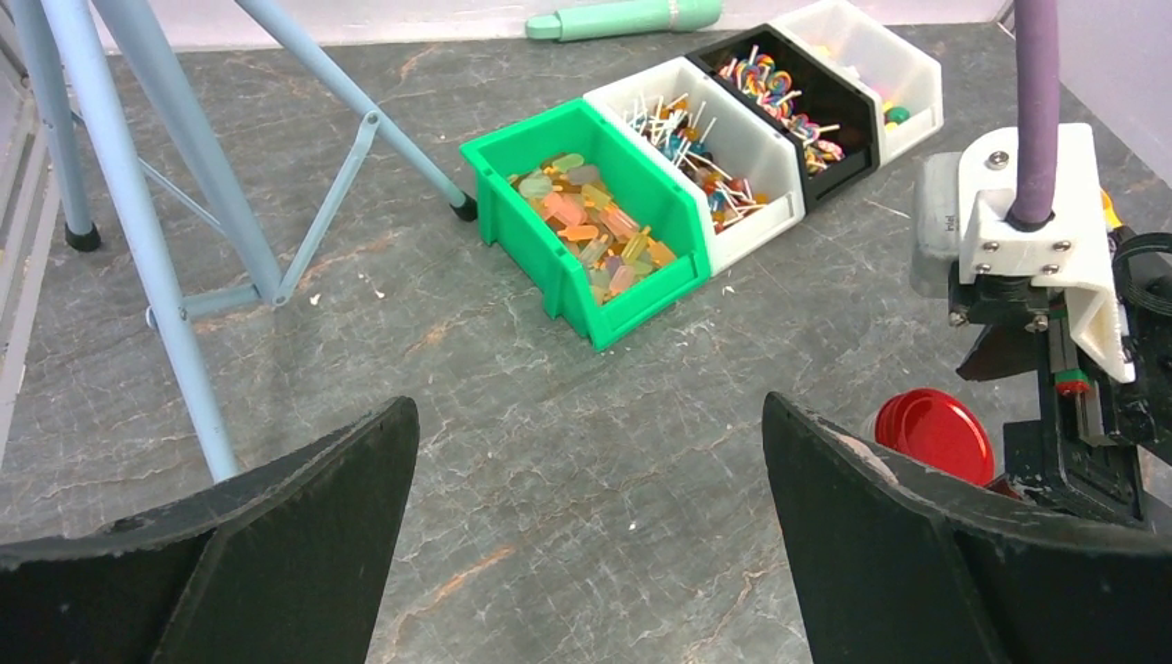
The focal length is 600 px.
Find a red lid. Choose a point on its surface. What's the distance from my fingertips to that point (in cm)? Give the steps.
Where the fingertips would meet: at (587, 408), depth ≈ 14.9 cm
Red lid: at (925, 425), depth ≈ 31.9 cm
Forward = object depth − fingertip depth = 31.9 − 14.9 = 17.0 cm
Right of the fingertips ≈ 17.9 cm
Down from the fingertips ≈ 3.1 cm
Straight-line distance = √(forward² + right² + down²) = √(17.0² + 17.9² + 3.1²) = 24.9 cm
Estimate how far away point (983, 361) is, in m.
0.29
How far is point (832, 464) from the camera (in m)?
0.10
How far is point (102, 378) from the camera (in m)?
0.40
